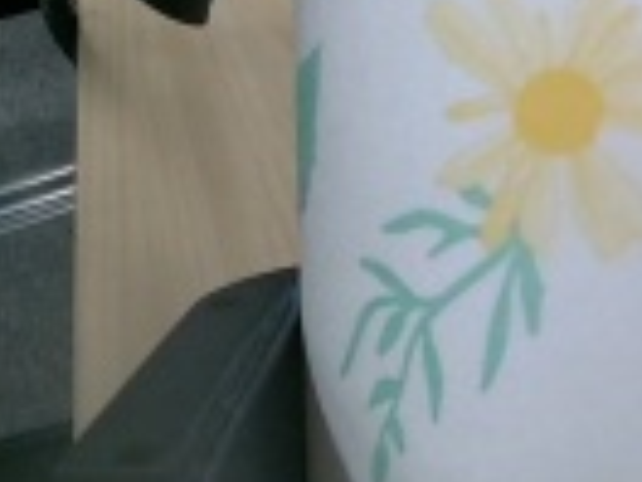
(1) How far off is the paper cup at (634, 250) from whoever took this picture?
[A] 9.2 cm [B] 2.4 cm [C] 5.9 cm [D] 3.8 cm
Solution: [C]
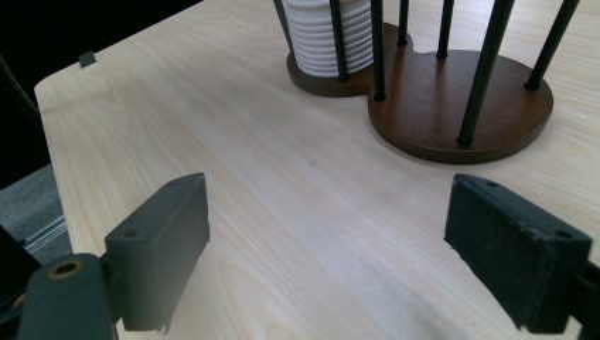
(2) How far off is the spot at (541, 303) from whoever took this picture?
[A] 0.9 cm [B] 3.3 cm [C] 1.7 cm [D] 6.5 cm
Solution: [D]
